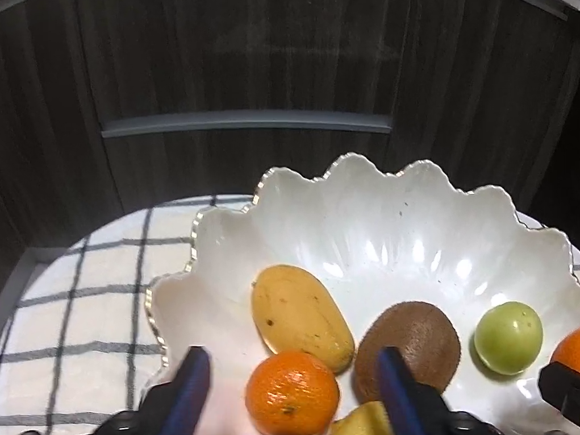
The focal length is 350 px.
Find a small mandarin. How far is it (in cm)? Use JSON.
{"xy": [293, 394], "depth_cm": 15.6}
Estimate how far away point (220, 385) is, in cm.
17.9
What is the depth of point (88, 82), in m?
0.527
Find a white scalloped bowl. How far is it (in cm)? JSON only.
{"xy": [383, 231], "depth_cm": 27.2}
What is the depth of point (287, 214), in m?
0.247
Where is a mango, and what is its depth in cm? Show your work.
Pixel: (300, 316)
Endpoints: (264, 343), (335, 303)
Size in pixels = sqrt((335 - 264)**2 + (343 - 303)**2) = 81 px
Physical size ~ 4.9 cm
Distance from the camera = focal length * physical size / size in pixels = 350 * 4.9 / 81 = 21.2 cm
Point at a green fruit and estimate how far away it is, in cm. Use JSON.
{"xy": [509, 337], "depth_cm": 18.1}
